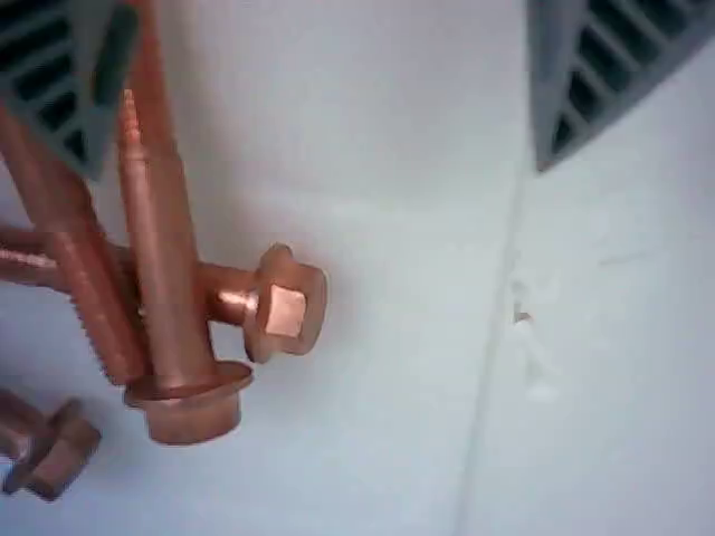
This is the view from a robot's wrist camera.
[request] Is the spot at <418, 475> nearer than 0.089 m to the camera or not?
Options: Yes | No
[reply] No
